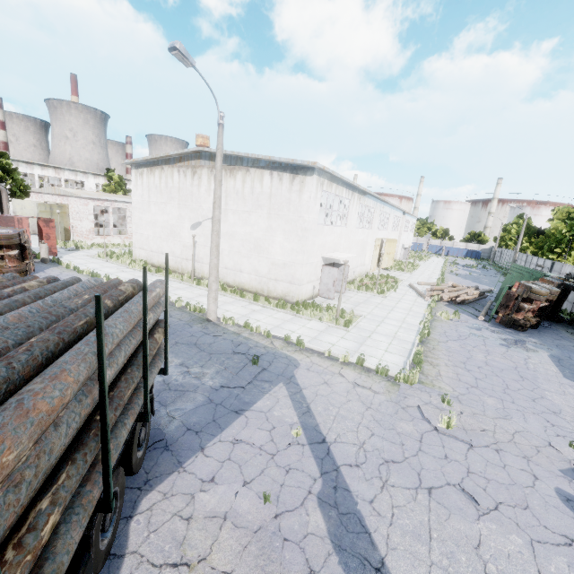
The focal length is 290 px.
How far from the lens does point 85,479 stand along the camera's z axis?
313 centimetres

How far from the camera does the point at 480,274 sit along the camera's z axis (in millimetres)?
42219

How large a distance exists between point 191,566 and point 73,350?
12.6 feet

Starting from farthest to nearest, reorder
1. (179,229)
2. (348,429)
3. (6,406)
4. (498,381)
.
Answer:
(179,229)
(498,381)
(348,429)
(6,406)

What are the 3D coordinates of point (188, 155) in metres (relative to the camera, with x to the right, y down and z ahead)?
(-6.87, -9.18, 20.06)

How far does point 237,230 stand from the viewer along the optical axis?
62.2 feet

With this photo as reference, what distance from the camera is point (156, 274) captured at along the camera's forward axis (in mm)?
21000

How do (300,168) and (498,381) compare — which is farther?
(300,168)

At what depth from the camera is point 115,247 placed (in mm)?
30375

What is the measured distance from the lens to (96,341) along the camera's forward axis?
120 inches

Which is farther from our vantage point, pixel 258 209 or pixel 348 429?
pixel 258 209

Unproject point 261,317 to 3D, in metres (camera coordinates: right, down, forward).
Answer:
(-1.32, 1.60, 14.84)

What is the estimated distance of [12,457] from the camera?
1769mm

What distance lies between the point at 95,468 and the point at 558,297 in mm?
26846

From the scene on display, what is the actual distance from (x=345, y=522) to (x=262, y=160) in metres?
17.1

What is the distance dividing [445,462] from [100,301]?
7.85 meters

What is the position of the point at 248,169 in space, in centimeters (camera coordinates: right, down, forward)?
(-236, -731, 1780)

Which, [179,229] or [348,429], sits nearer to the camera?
[348,429]

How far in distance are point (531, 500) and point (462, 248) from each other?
77197 mm

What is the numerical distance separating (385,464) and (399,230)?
4502 centimetres

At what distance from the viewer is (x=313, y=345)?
11.9 metres

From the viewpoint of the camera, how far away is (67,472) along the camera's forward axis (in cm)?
259

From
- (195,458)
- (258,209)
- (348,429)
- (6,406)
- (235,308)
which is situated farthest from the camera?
(258,209)
